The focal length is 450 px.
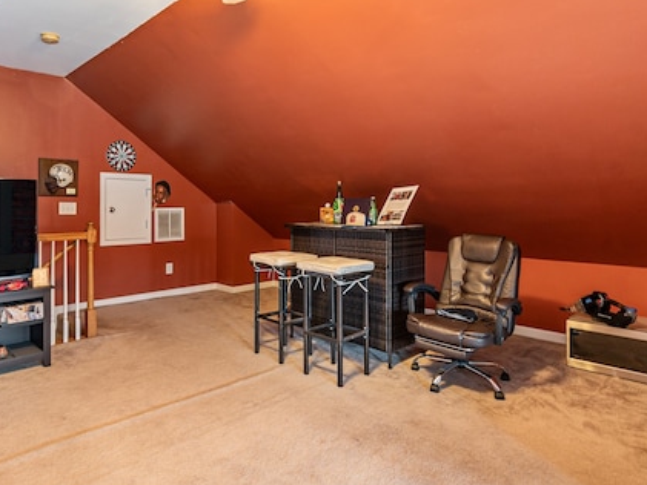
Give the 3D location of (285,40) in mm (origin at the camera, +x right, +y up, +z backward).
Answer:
(-264, 1316, -2928)

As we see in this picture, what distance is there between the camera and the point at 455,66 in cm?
265

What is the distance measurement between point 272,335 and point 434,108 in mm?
2409

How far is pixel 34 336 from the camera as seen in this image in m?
3.25

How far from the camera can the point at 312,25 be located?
273cm

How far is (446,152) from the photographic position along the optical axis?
336cm

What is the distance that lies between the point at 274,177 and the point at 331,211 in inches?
39.1

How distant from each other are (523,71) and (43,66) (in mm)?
4200

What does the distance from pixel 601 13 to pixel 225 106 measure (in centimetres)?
269

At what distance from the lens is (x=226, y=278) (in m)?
6.16

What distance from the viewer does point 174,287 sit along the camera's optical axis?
5.77 metres

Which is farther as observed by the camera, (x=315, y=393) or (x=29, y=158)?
(x=29, y=158)

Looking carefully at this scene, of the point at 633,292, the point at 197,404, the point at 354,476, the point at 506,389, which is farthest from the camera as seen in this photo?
the point at 633,292

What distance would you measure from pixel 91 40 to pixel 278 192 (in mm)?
2353

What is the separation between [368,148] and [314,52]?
94 centimetres

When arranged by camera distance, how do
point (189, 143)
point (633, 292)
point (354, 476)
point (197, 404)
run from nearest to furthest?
point (354, 476)
point (197, 404)
point (633, 292)
point (189, 143)

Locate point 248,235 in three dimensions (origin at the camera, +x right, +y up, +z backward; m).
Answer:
(-1.08, 0.10, -6.24)

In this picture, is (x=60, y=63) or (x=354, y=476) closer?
(x=354, y=476)

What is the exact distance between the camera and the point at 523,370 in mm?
3518

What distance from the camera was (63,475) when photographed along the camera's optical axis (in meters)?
1.88

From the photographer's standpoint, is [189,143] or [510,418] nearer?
[510,418]

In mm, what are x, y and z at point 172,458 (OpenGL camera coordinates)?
(-721, -1024, -2082)

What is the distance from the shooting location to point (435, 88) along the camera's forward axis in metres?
2.84
